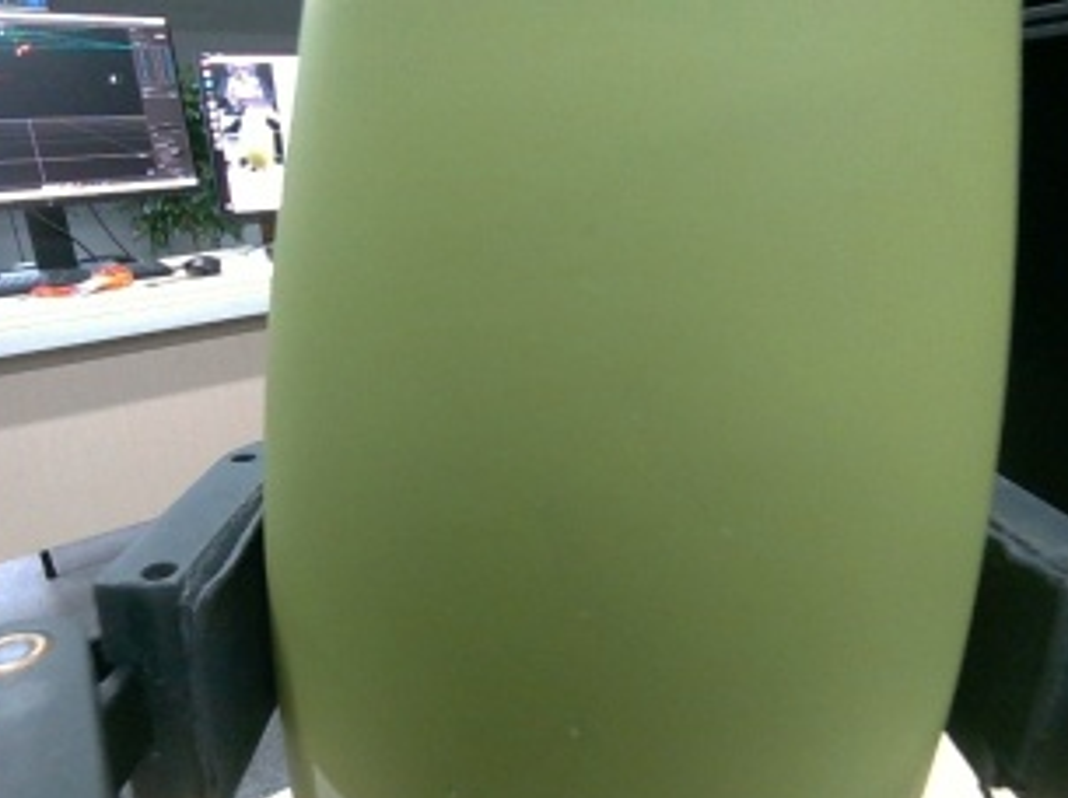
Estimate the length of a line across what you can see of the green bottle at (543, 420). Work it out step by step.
Actual size ≈ 5.9 cm
Edges: (271, 420), (996, 420)
Apparent size = 996 - 271 = 725 px
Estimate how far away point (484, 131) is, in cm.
5.0
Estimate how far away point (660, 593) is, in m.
0.054
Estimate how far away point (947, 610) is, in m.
0.062
